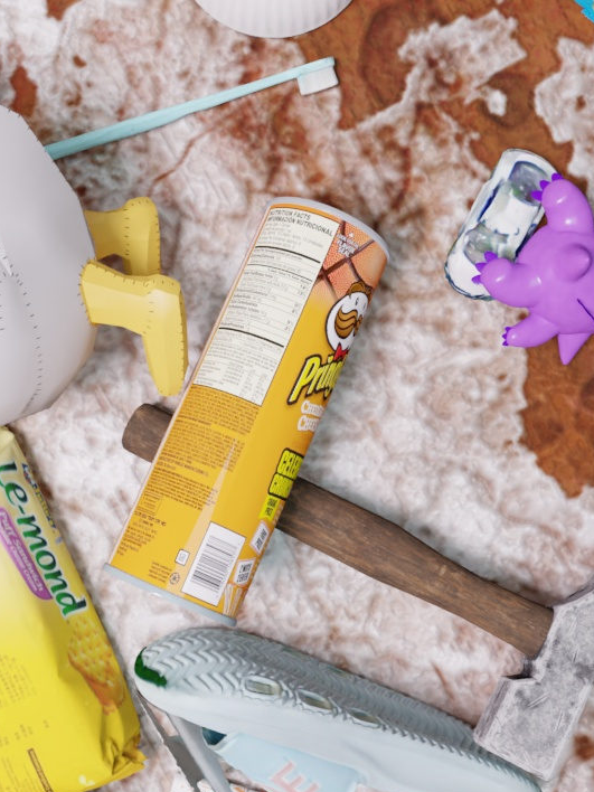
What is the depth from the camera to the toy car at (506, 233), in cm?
58.8
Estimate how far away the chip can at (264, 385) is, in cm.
54.5
